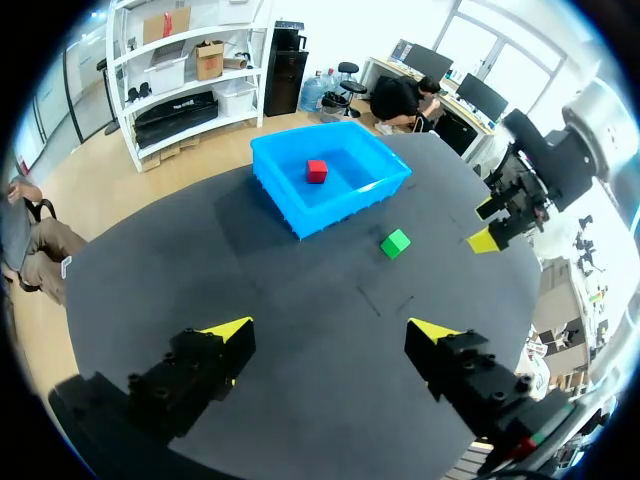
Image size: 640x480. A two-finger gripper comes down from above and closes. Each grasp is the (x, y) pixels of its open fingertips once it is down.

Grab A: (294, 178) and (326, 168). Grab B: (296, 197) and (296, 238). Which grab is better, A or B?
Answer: A

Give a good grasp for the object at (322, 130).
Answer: [[359, 184], [385, 207]]

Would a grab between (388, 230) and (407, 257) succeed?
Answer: Yes

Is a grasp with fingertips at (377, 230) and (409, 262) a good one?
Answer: Yes

